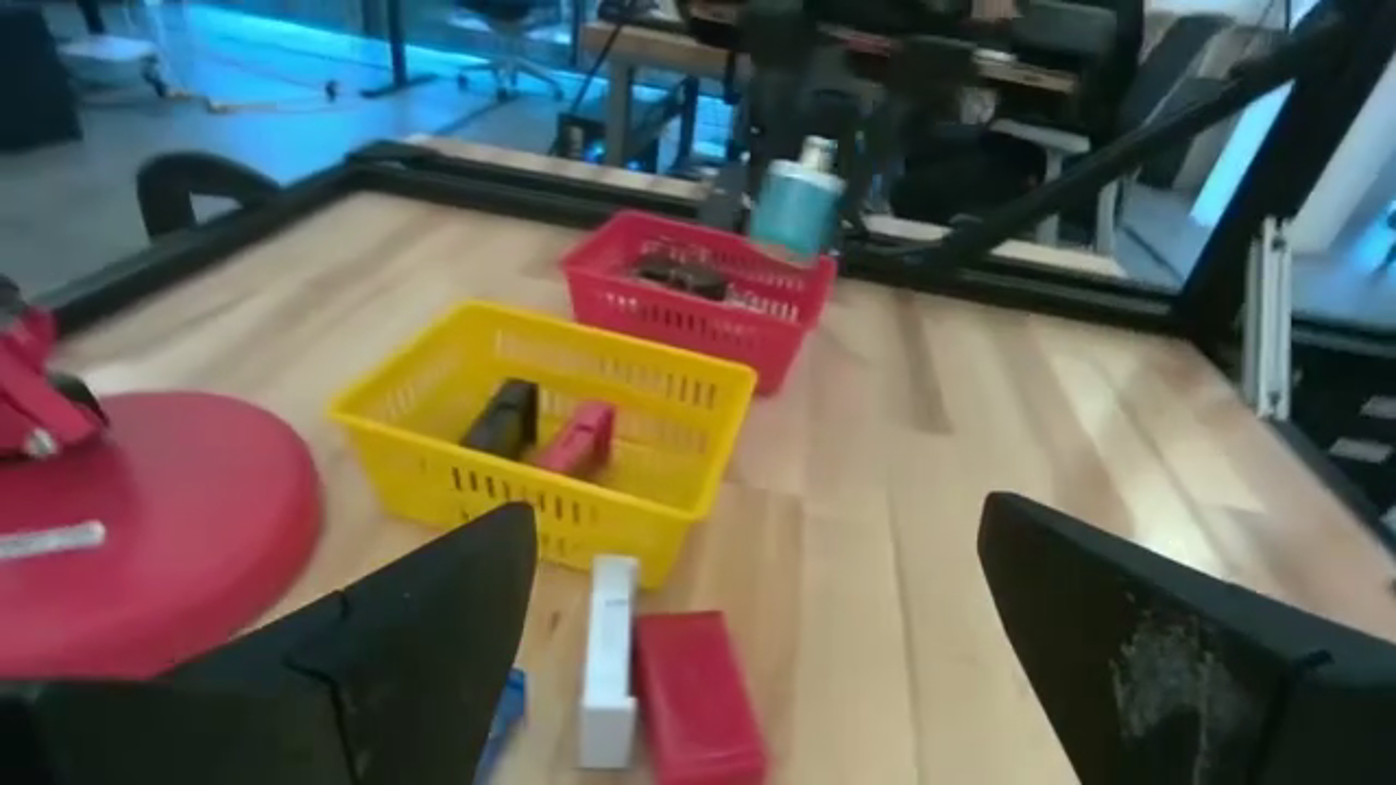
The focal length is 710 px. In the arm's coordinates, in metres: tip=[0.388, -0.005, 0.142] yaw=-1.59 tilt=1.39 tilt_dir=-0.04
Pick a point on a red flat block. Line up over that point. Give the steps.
Red flat block: pixel (696, 692)
Spot straight below the gripper: below the picture
Gap right in the picture ≈ 0.006 m
Gap up in the picture ≈ 0.069 m
Picture right, in the arm's axes = (cos(yaw), sin(yaw)) = (cos(-1.59), sin(-1.59)) = (-0.019, -1.000)
Picture up, in the arm's axes = (-sin(yaw), cos(yaw)) = (1.000, -0.019)
Move = gap right × picture right + gap up × picture up = 0.006 × (-0.019, -1.000) + 0.069 × (1.000, -0.019) = (0.069, -0.007) m
New position = tip + move = (0.388, -0.005) + (0.069, -0.007) = (0.457, -0.012) m
Distance to move = √(0.069² + (-0.007)²) = 0.069 m
Lined up to begin with (within 0.02 m)? 0.069 ≥ 0.02, so no
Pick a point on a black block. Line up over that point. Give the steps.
Black block: pixel (500, 419)
Spot straight below the gripper: below the picture
Gap right in the picture ≈ -0.088 m
Gap up in the picture ≈ 0.182 m
Picture right, in the arm's axes = (cos(yaw), sin(yaw)) = (cos(-1.59), sin(-1.59)) = (-0.019, -1.000)
Picture up, in the arm's axes = (-sin(yaw), cos(yaw)) = (1.000, -0.019)
Move = gap right × picture right + gap up × picture up = -0.088 × (-0.019, -1.000) + 0.182 × (1.000, -0.019) = (0.184, 0.085) m
New position = tip + move = (0.388, -0.005) + (0.184, 0.085) = (0.572, 0.080) m
Distance to move = √(0.184² + 0.085²) = 0.203 m
Lined up to begin with (within 0.02 m)? 0.203 ≥ 0.02, so no
